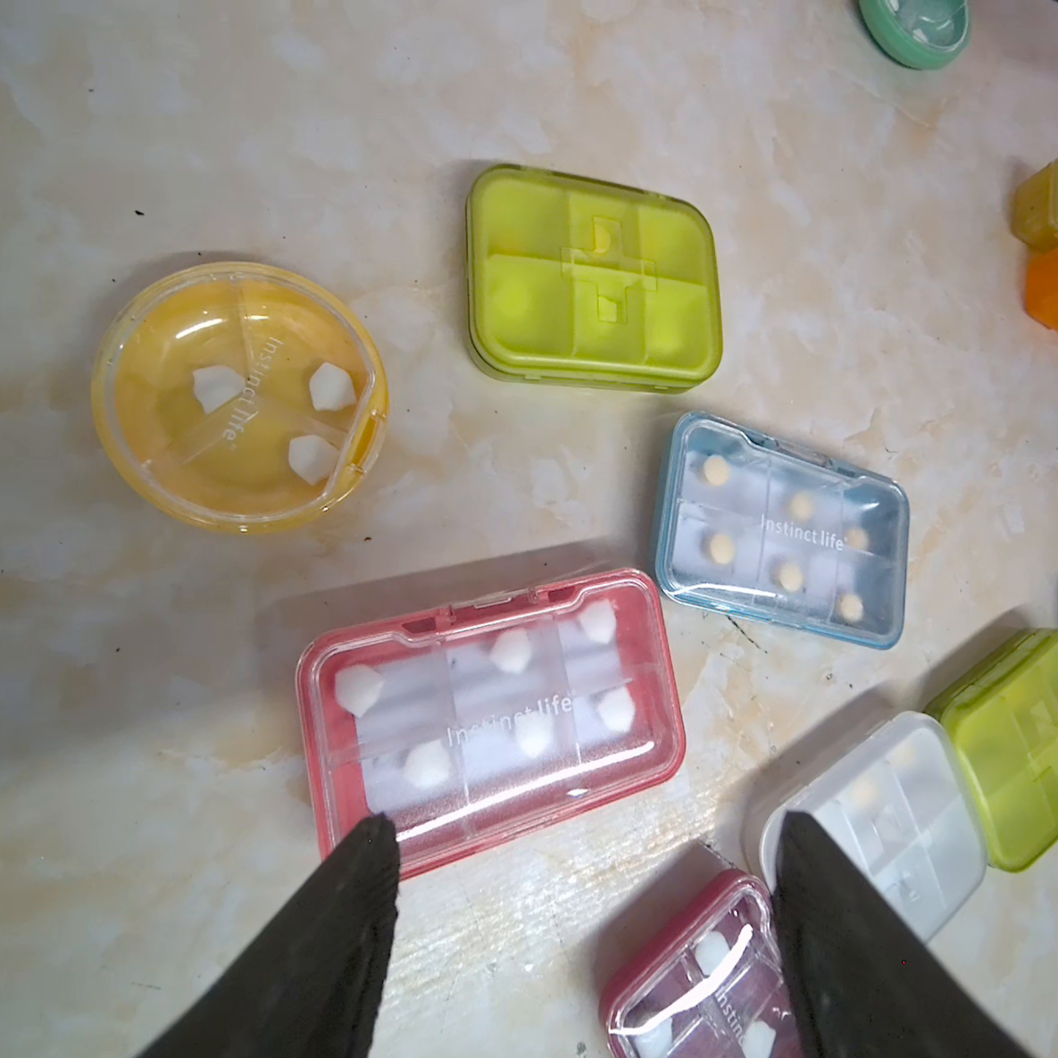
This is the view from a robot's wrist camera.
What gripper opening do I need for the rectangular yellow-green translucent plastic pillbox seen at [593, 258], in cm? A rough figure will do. 10 centimetres.
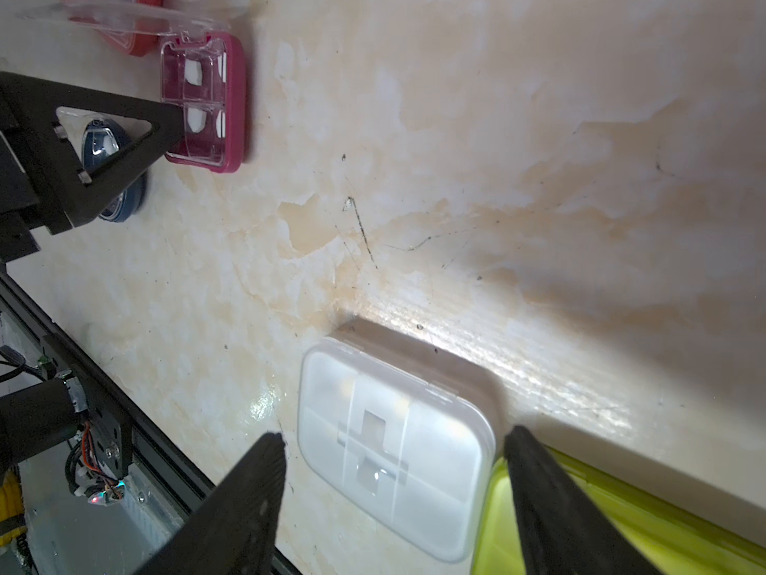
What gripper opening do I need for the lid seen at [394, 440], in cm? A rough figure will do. 10 centimetres.
